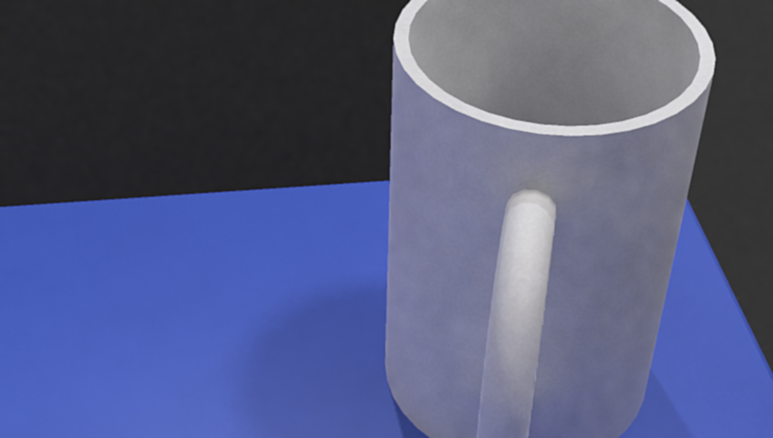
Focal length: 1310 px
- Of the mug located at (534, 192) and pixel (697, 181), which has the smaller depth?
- the mug located at (534, 192)
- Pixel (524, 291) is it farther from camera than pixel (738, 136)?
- no
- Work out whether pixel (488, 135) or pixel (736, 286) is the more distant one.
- pixel (736, 286)
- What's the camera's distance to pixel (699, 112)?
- about 26.4 cm
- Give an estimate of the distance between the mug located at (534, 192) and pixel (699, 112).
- about 3.9 cm
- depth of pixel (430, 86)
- about 26.0 cm
